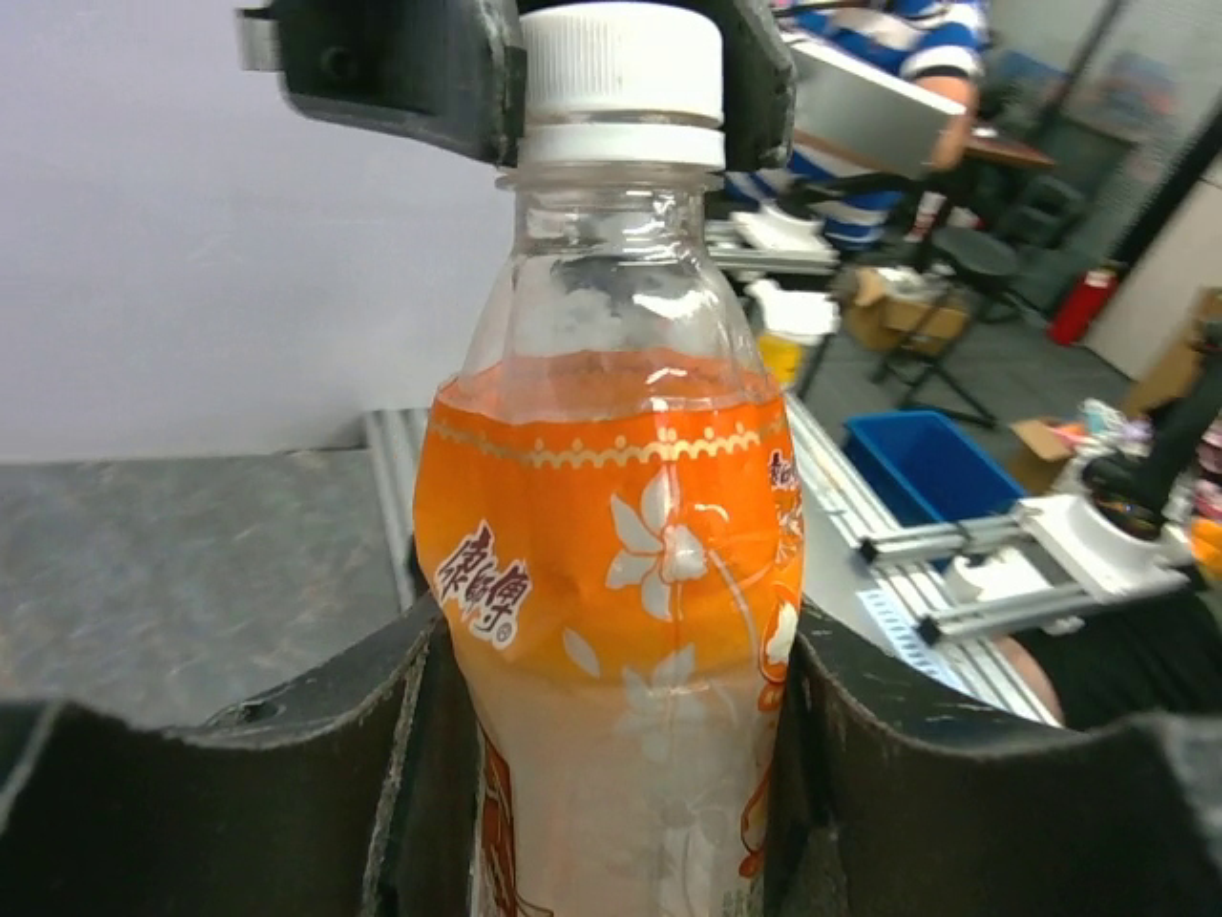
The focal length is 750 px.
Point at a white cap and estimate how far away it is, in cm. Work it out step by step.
Location: (638, 62)
Edges: (527, 83), (721, 86)
Span in the image = √((721 - 527)² + (86 - 83)²) = 194 px
Real span ≈ 2.4 cm
Depth = focal length · real span / span in the image = 750 · 2.4 / 194 = 9.3 cm
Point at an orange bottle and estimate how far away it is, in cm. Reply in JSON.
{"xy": [608, 497], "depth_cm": 9.2}
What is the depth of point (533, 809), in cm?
10.1
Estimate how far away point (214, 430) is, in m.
0.76
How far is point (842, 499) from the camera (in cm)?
92.0
